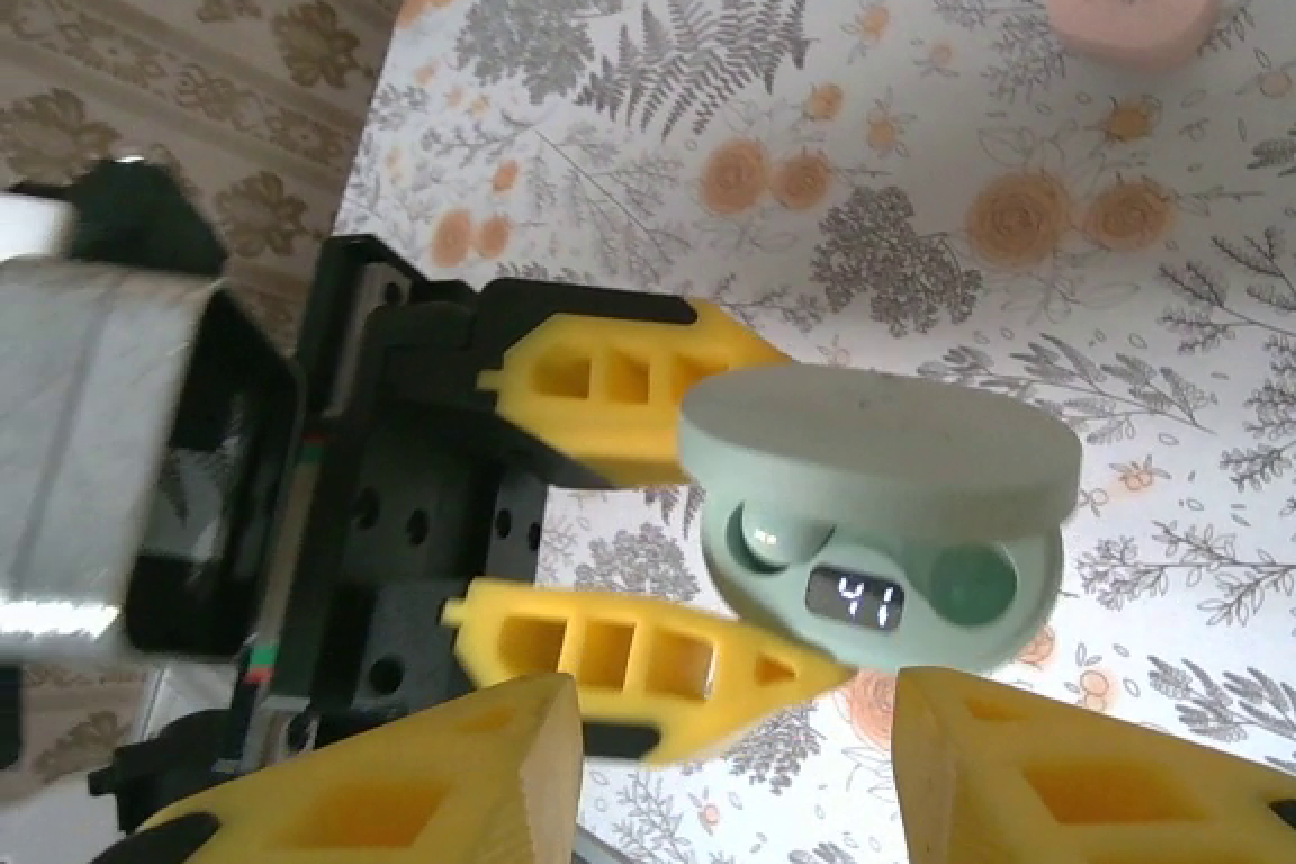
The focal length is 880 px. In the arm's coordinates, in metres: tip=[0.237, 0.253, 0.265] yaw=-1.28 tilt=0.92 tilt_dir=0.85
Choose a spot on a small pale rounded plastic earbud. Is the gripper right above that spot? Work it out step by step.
Small pale rounded plastic earbud: at (781, 538)
Spot straight below the gripper: (1162, 657)
Gap right in the image: about -0.019 m
Gap up in the image: about 0.023 m
Image right, in the arm's axes = (cos(yaw), sin(yaw)) = (cos(-1.28), sin(-1.28)) = (0.287, -0.958)
Image up, in the arm's axes = (-sin(yaw), cos(yaw)) = (0.958, 0.287)
Move = gap right * image right + gap up * image up = -0.019 * (0.287, -0.958) + 0.023 * (0.958, 0.287) = (0.017, 0.025) m
Target = tip + move = (0.237, 0.253) + (0.017, 0.025) = (0.254, 0.278) m
Distance to move = sqrt(0.017^2 + 0.025^2) = 0.030 m
Lined up (within 0.02 m)? 0.030 >= 0.02, so no
